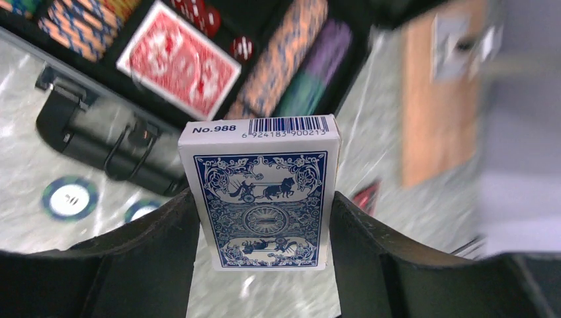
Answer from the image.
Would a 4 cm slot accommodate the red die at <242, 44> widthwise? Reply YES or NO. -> YES
